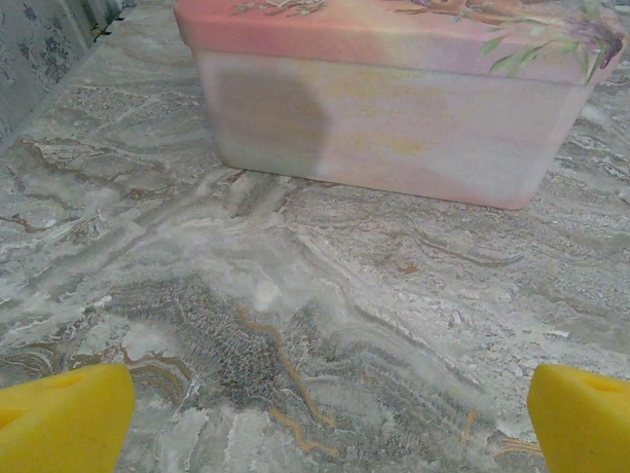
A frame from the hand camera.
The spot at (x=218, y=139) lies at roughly 218 millimeters from the camera.
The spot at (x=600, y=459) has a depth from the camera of 69 millimeters.
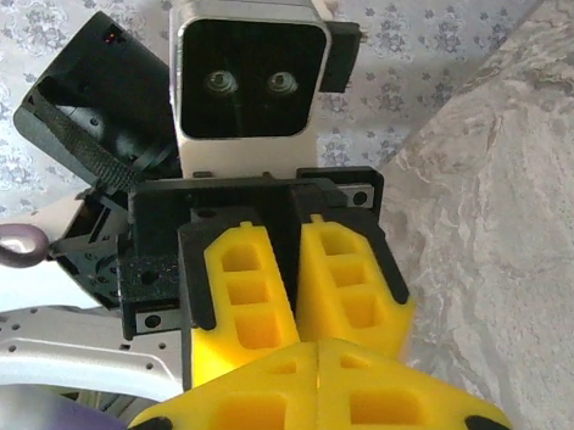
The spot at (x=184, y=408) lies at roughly 69 millimeters from the camera.
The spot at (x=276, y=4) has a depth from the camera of 135 millimeters.
